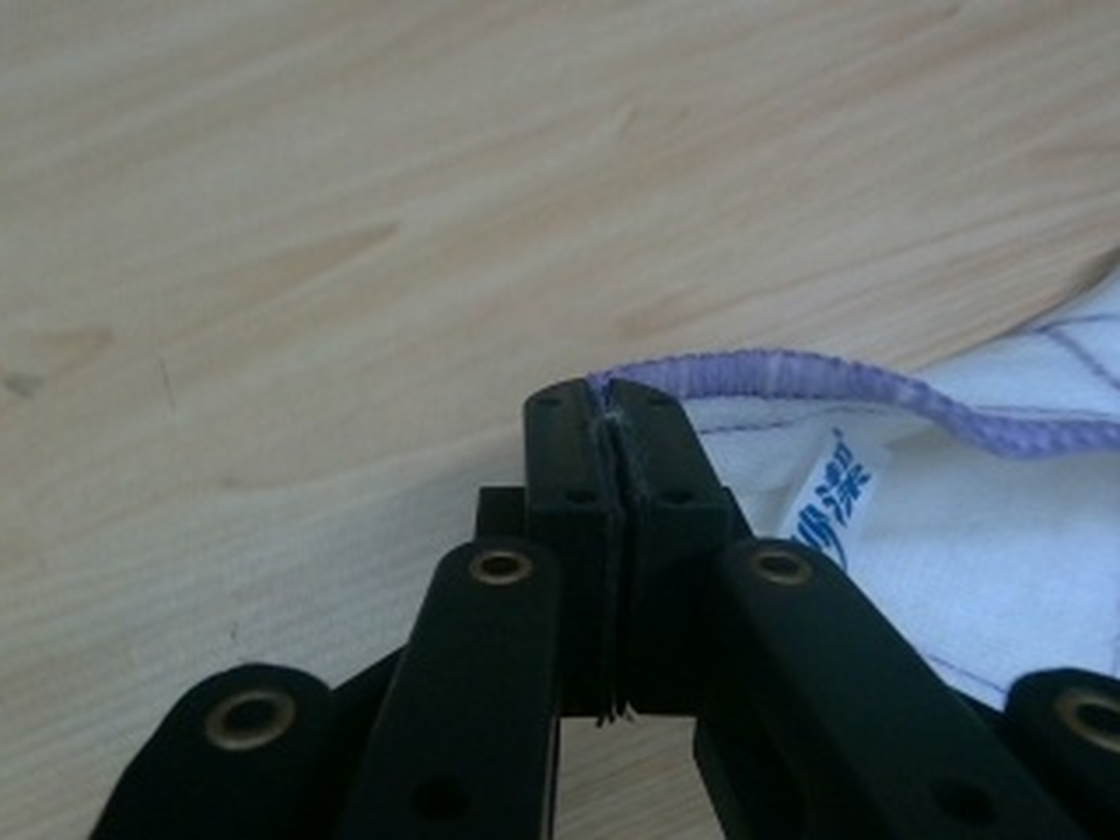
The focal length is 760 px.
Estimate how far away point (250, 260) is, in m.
0.19
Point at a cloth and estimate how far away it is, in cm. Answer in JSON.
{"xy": [1051, 547], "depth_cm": 14.0}
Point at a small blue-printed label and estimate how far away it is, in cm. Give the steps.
Location: (827, 512)
Edge pixels: (811, 480), (867, 509)
Apparent span = √((867 − 811)² + (509 − 480)²) = 63 px
Physical span ≈ 1.1 cm
Distance = focal length × physical span ÷ apparent span = 760 × 1.1 ÷ 63 = 13.3 cm
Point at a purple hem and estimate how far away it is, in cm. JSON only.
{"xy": [775, 376], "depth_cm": 15.7}
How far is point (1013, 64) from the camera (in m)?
0.20
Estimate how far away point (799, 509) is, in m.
0.14
